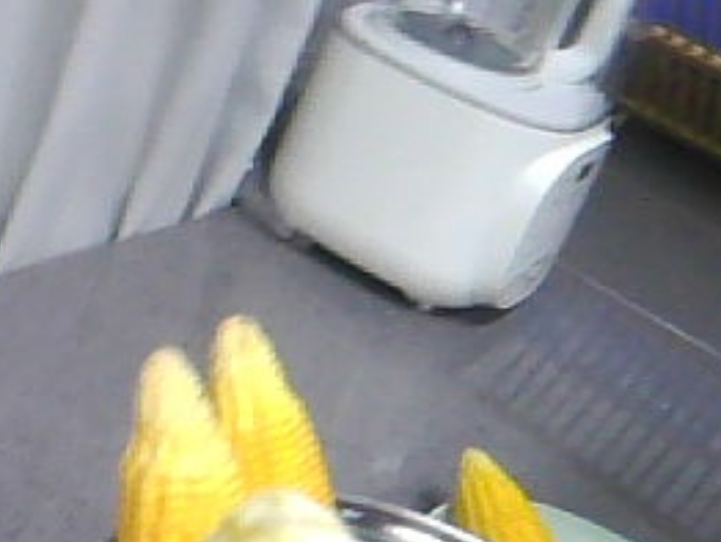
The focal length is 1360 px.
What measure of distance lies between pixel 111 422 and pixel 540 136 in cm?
38.2

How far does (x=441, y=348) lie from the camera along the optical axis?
992 mm

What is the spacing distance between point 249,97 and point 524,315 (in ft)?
0.935

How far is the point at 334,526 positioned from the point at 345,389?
79.0cm

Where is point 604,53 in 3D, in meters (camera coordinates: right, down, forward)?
(0.178, -0.161, 1.070)

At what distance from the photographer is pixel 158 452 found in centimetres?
39.8

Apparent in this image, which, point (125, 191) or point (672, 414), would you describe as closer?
point (125, 191)

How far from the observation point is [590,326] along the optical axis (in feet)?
3.711

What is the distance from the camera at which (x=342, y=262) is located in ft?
3.470

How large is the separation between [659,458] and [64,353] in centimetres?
42.3

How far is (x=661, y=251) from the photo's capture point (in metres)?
1.359

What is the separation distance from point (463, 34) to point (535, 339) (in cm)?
23.7

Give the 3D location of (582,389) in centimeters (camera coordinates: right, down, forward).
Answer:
(15.8, 8.7, 102.4)

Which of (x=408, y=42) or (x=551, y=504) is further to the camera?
(x=408, y=42)

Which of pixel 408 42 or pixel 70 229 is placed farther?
pixel 408 42

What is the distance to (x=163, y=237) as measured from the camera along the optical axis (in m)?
0.977

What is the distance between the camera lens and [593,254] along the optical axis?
1.281 metres

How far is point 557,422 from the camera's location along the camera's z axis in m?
0.957

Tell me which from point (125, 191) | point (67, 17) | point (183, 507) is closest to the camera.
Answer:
point (183, 507)

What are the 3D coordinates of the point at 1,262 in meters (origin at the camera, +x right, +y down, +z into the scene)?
(-0.224, -0.006, 0.832)

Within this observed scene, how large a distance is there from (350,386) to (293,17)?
27.2cm

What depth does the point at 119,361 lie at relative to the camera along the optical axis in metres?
0.804

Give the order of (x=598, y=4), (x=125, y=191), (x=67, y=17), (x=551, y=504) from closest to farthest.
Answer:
1. (x=67, y=17)
2. (x=551, y=504)
3. (x=125, y=191)
4. (x=598, y=4)
